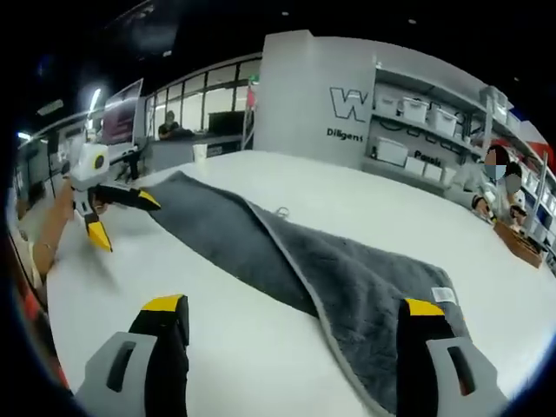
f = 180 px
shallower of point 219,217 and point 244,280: Point 244,280.
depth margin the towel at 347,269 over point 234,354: 7.6 centimeters.
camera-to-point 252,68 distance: 273.4 centimeters.
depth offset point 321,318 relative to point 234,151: -246.4 centimeters.
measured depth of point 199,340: 13.6 centimeters.
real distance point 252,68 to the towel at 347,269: 402.3 centimeters.
